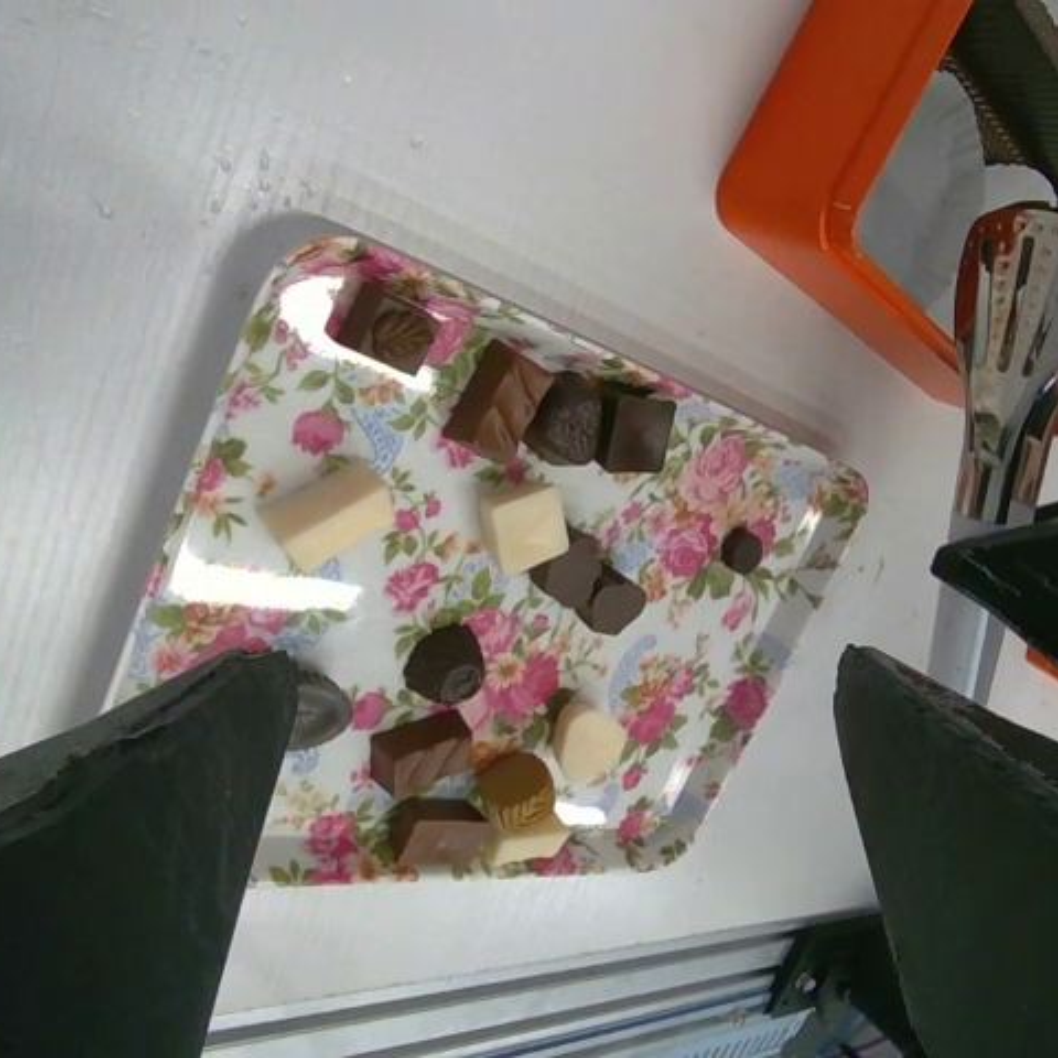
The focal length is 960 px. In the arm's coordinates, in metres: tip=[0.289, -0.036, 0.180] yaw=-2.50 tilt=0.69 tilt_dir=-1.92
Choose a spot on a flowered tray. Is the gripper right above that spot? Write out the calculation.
Flowered tray: pixel (314, 406)
Spot straight below the gripper: (229, 367)
Gap right in the image ≈ 0.023 m
Gap up in the image ≈ -0.016 m
Image right, in the arm's axes = (cos(yaw), sin(yaw)) = (cos(-2.50), sin(-2.50)) = (-0.801, -0.598)
Image up, in the arm's axes = (-sin(yaw), cos(yaw)) = (0.598, -0.801)
Move = gap right * image right + gap up * image up = 0.023 * (-0.801, -0.598) + (-0.016) * (0.598, -0.801) = (-0.028, -0.001) m
Target = tip + move = (0.289, -0.036) + (-0.028, -0.001) = (0.261, -0.037) m
Distance to move = sqrt((-0.028)^2 + (-0.001)^2) = 0.028 m
Lined up (within 0.02 m)? 0.028 >= 0.02, so no
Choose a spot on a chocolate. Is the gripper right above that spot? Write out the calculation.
Chocolate: pixel (508, 384)
Spot straight below the gripper: (229, 367)
Gap right in the image ≈ 0.083 m
Gap up in the image ≈ -0.018 m
Image right, in the arm's axes = (cos(yaw), sin(yaw)) = (cos(-2.50), sin(-2.50)) = (-0.801, -0.598)
Image up, in the arm's axes = (-sin(yaw), cos(yaw)) = (0.598, -0.801)
Move = gap right * image right + gap up * image up = 0.083 * (-0.801, -0.598) + (-0.018) * (0.598, -0.801) = (-0.077, -0.035) m
Target = tip + move = (0.289, -0.036) + (-0.077, -0.035) = (0.212, -0.071) m
Distance to move = sqrt((-0.077)^2 + (-0.035)^2) = 0.085 m
Lined up (within 0.02 m)? 0.085 >= 0.02, so no
